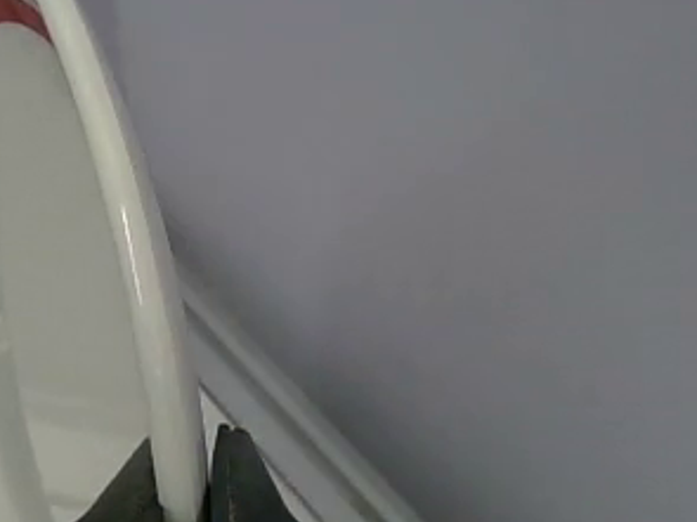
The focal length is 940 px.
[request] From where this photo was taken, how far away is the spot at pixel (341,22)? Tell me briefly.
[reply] The depth of the spot at pixel (341,22) is 410 millimeters.
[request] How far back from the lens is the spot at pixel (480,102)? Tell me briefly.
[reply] From the lens, the spot at pixel (480,102) is about 369 millimeters away.
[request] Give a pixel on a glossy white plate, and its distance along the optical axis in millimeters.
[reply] (27,303), 204 millimeters
